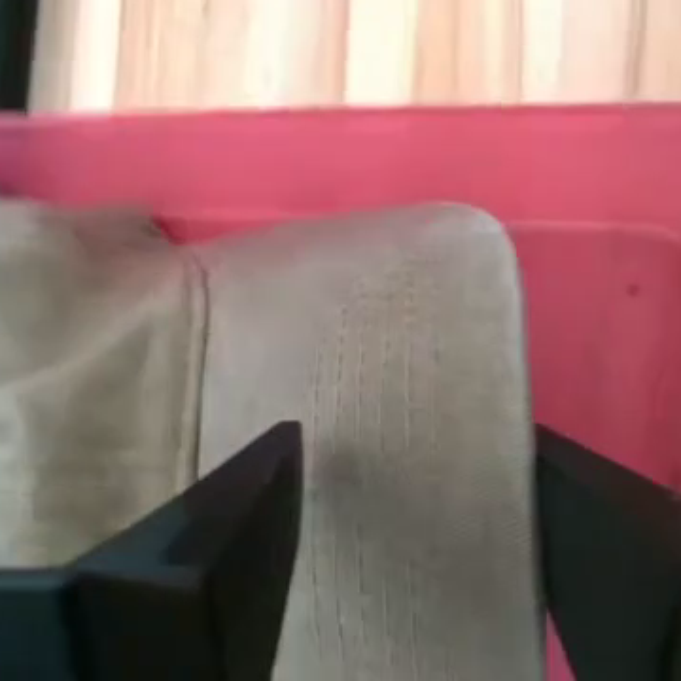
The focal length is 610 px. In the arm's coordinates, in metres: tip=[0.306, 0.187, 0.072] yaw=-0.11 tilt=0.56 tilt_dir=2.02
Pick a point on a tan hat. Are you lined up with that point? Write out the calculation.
Tan hat: at (108, 350)
Where the gripper would land: (411, 452)
Offset right in the picture ≈ -0.078 m
Offset up in the picture ≈ 0.023 m
Picture right, in the arm's axes = (cos(yaw), sin(yaw)) = (cos(-0.11), sin(-0.11)) = (0.994, -0.110)
Picture up, in the arm's axes = (-sin(yaw), cos(yaw)) = (0.110, 0.994)
Move = offset right * picture right + offset up * picture up = -0.078 * (0.994, -0.110) + 0.023 * (0.110, 0.994) = (-0.075, 0.031) m
New position = tip + move = (0.306, 0.187) + (-0.075, 0.031) = (0.231, 0.218) m
Length of the move = sqrt((-0.075)^2 + 0.031^2) = 0.081 m
Lined up (within 0.02 m)? 0.081 >= 0.02, so no
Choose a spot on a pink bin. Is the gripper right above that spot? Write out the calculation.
Pink bin: at (676, 207)
Where the gripper would land: (411, 452)
Offset right in the picture ≈ 0.058 m
Offset up in the picture ≈ 0.065 m
Picture right, in the arm's axes = (cos(yaw), sin(yaw)) = (cos(-0.11), sin(-0.11)) = (0.994, -0.110)
Picture up, in the arm's axes = (-sin(yaw), cos(yaw)) = (0.110, 0.994)
Move = offset right * picture right + offset up * picture up = 0.058 * (0.994, -0.110) + 0.065 * (0.110, 0.994) = (0.065, 0.058) m
New position = tip + move = (0.306, 0.187) + (0.065, 0.058) = (0.371, 0.245) m
Length of the move = sqrt(0.065^2 + 0.058^2) = 0.087 m
Lined up (within 0.02 m)? 0.087 >= 0.02, so no
